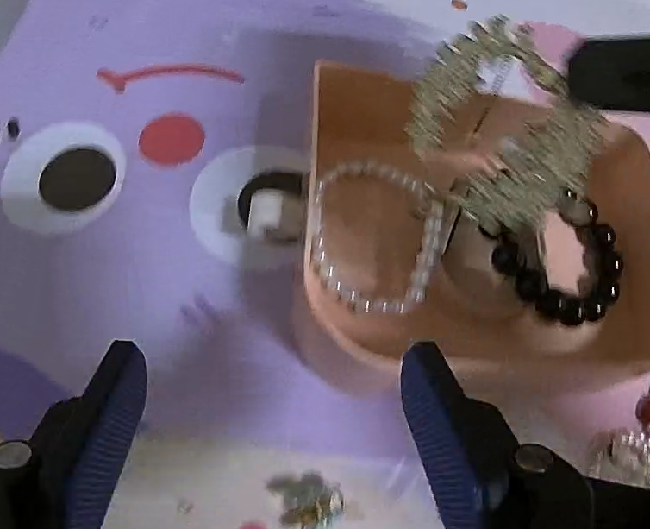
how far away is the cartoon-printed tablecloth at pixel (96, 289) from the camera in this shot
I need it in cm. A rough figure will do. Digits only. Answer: 22
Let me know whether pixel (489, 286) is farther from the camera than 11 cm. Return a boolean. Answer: true
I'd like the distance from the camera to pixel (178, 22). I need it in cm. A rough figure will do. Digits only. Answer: 29
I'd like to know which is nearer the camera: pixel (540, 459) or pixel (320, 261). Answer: pixel (540, 459)
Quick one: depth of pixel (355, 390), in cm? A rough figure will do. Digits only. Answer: 20
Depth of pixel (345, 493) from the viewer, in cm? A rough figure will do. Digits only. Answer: 19
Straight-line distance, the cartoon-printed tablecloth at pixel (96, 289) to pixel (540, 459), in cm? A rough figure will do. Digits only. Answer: 19
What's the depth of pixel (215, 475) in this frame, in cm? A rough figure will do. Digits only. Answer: 19
